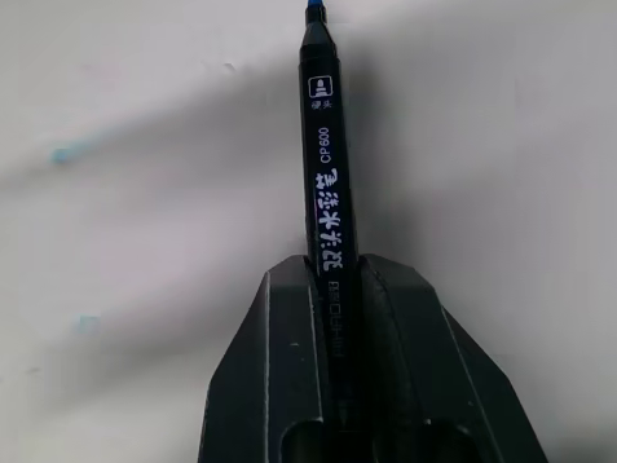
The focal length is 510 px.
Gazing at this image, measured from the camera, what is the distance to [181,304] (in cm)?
10.9

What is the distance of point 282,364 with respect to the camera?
2.56 inches

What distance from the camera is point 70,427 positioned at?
3.93 inches

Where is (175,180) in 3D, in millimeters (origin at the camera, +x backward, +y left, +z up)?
(-118, 31, 12)

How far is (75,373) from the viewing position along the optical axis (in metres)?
0.103

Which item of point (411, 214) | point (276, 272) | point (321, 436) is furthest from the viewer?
point (411, 214)

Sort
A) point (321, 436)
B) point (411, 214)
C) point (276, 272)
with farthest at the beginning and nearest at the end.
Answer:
point (411, 214)
point (276, 272)
point (321, 436)

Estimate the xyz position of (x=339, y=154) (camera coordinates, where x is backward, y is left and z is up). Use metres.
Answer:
(-0.097, -0.006, 0.014)

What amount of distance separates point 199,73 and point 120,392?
0.078 m

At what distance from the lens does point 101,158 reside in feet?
0.388

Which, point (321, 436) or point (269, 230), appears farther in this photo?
point (269, 230)

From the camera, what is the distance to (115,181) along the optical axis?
117mm

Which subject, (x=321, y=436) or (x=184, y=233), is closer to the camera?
(x=321, y=436)

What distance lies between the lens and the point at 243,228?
115 millimetres

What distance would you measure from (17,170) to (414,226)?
0.305 ft

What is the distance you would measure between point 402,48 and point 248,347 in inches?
3.40

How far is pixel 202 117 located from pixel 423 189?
0.055 m

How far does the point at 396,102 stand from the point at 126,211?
6.7 centimetres

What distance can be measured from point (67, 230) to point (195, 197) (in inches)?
1.19

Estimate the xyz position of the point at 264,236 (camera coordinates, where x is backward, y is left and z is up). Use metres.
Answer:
(-0.114, 0.010, -0.001)

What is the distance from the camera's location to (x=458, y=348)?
0.069 metres

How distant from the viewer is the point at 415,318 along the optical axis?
0.233ft

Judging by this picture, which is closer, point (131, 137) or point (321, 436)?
point (321, 436)
